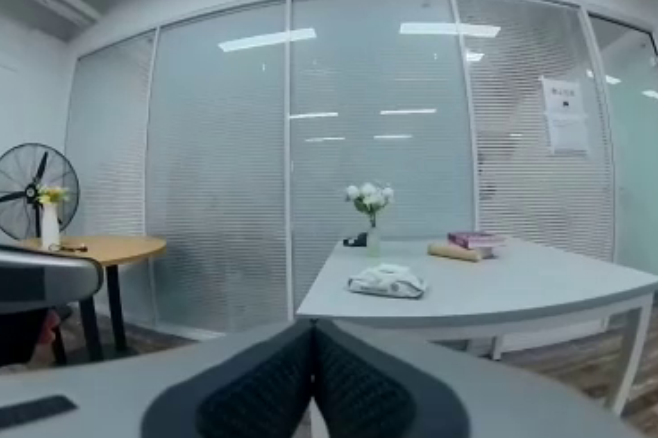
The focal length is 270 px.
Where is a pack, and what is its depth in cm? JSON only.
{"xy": [383, 283], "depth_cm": 63.5}
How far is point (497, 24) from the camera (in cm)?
145.1
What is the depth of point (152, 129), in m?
1.85
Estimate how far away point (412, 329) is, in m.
0.52
